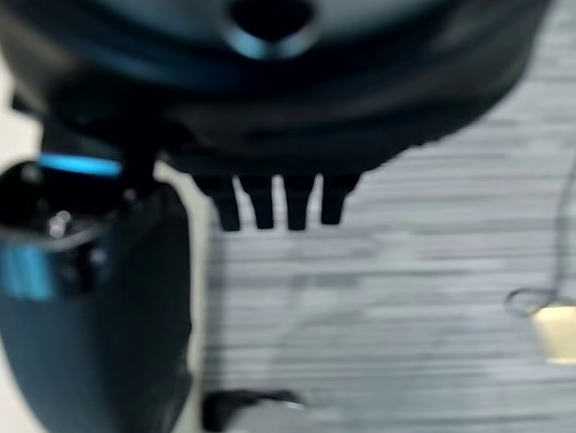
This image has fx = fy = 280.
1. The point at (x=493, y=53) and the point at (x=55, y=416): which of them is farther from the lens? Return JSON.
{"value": "point at (x=55, y=416)"}
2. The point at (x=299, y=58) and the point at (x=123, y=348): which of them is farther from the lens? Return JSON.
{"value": "point at (x=123, y=348)"}
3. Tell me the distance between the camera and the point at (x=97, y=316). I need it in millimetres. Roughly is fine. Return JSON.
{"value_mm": 62}
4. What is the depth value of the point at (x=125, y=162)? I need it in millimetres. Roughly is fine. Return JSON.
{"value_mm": 62}
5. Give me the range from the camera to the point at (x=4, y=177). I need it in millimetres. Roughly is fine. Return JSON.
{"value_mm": 58}
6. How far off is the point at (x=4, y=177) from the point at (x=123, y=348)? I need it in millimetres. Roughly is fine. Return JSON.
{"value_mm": 44}
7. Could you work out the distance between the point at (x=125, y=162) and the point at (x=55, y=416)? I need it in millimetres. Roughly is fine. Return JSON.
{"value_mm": 66}
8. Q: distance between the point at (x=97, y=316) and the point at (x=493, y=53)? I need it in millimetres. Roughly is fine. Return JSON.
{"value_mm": 92}
